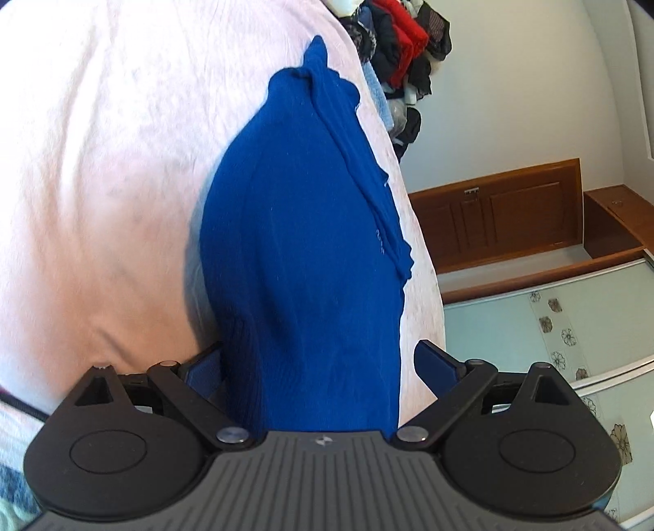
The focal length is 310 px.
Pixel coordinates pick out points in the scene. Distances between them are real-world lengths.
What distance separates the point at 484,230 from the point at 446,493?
114.9 inches.
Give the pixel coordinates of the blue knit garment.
303,245
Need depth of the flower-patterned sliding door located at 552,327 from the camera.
50.5 inches.
